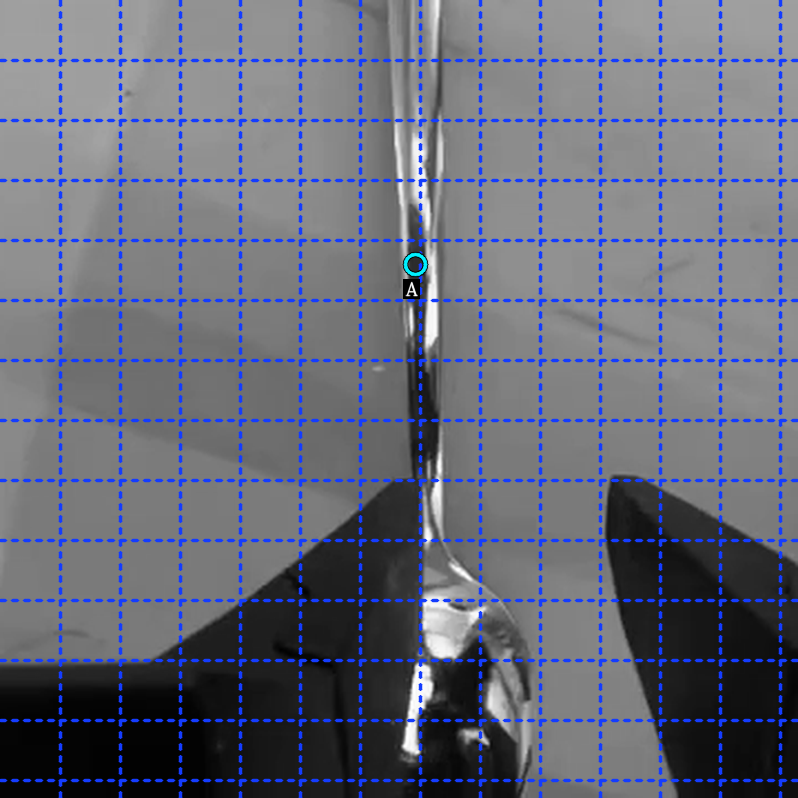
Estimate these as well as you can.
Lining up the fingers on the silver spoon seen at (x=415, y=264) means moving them 2 cm to the left and 3 cm up.
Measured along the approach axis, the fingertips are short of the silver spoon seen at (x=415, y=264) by 3 cm.
